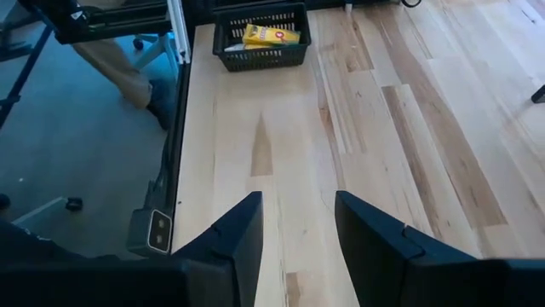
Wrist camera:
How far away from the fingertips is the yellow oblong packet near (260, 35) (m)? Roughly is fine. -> The fingertips are 0.43 metres from the yellow oblong packet near (260, 35).
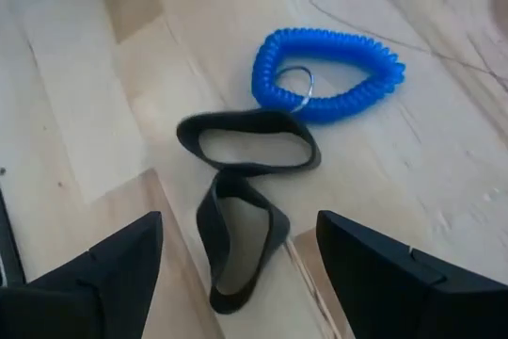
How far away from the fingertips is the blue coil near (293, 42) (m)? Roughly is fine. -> The fingertips are 0.08 metres from the blue coil near (293, 42).
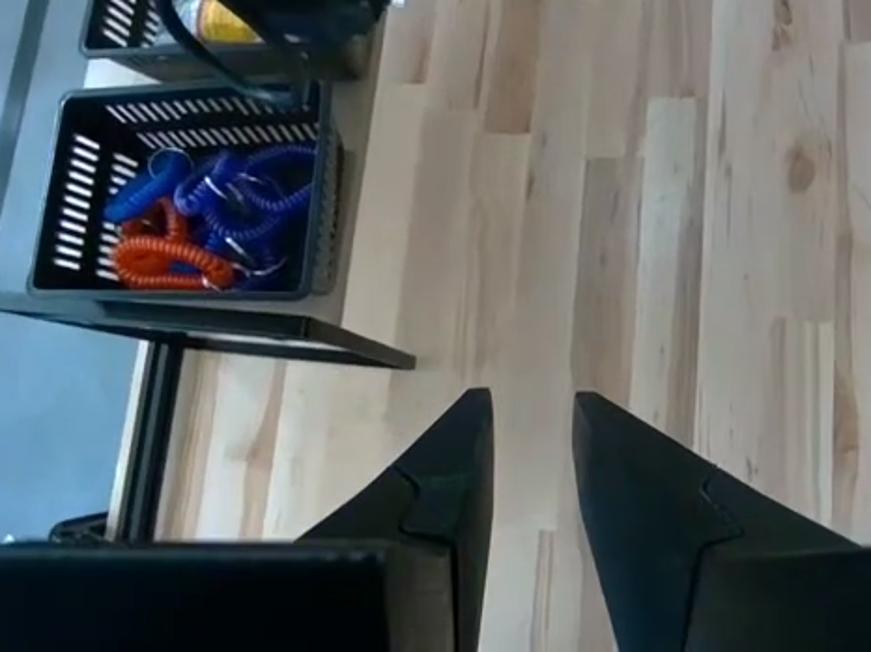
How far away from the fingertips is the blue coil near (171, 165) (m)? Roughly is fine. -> The fingertips are 0.31 metres from the blue coil near (171, 165).
